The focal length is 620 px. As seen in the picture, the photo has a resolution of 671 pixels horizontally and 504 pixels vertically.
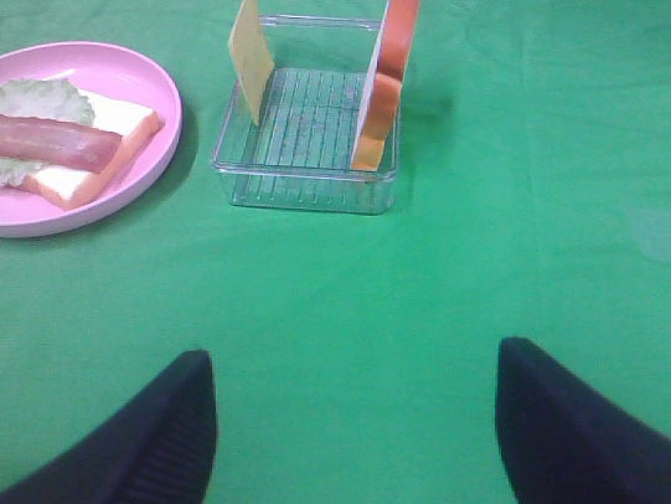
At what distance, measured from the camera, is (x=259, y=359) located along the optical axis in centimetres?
39.0

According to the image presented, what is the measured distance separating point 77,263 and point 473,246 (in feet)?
0.910

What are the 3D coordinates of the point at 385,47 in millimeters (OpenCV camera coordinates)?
(32, -131, 392)

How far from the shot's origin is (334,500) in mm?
339

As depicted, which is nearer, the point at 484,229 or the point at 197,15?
the point at 484,229

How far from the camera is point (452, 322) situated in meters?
0.404

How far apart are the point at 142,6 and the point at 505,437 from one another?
631 mm

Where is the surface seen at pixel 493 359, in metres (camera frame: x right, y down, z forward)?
(0.098, 0.066, 0.387)

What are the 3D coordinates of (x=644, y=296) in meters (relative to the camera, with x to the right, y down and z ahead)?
(0.206, 0.029, 0.414)

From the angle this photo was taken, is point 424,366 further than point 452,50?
No

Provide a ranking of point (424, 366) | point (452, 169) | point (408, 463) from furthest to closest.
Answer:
point (452, 169)
point (424, 366)
point (408, 463)

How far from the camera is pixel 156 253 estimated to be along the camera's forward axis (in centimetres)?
44.1

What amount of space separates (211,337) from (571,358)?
0.226 m

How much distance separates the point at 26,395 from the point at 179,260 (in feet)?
0.403

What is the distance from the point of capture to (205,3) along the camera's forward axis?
2.084ft

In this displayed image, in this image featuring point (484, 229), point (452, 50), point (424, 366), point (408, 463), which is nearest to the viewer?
point (408, 463)

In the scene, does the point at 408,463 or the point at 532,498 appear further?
the point at 408,463

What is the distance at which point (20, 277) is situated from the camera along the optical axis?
1.415 feet

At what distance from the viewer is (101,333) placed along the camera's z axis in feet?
1.325

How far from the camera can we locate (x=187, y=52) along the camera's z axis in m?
0.584

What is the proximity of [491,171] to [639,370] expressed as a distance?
0.596 feet

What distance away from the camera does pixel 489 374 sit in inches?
15.02

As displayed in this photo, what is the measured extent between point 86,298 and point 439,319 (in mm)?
234
